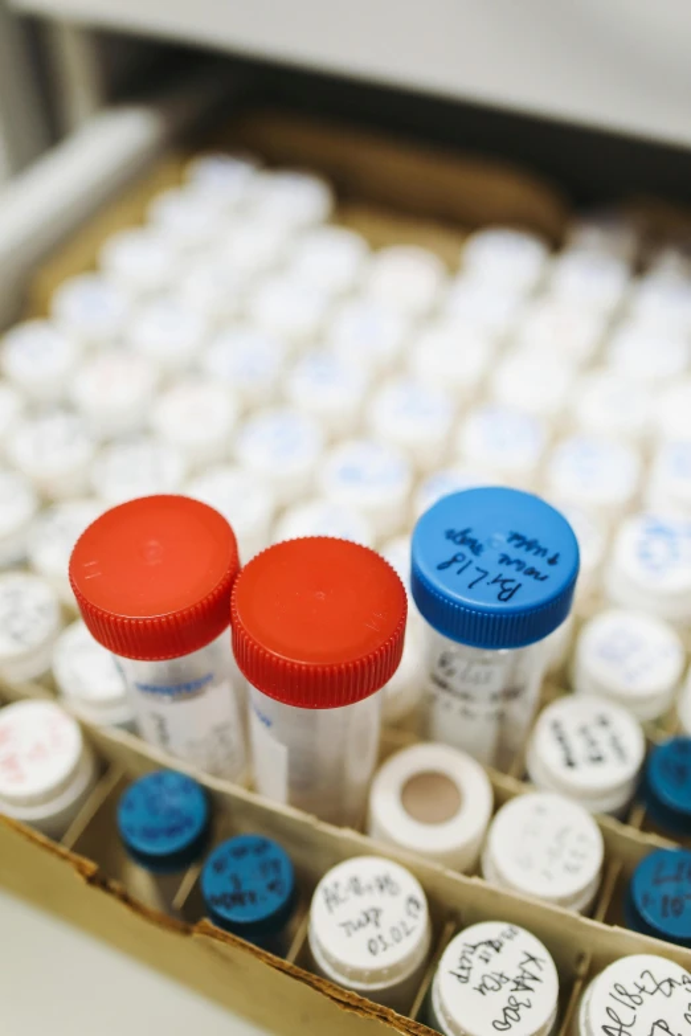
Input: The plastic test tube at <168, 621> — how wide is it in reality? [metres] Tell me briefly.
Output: The plastic test tube at <168, 621>: about 0.028 metres.
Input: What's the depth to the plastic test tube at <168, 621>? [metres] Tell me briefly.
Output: The depth is 0.286 metres.
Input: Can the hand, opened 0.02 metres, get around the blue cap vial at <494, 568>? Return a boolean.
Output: False
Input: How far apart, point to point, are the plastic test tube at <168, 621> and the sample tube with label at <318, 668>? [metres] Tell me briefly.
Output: Best guess: 0.033 metres.
